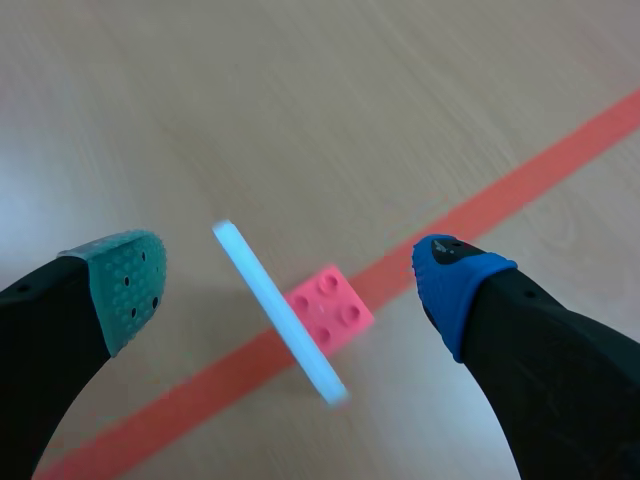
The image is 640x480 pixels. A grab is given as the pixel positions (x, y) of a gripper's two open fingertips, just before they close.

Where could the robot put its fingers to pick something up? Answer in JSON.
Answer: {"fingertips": [[246, 327], [304, 288]]}

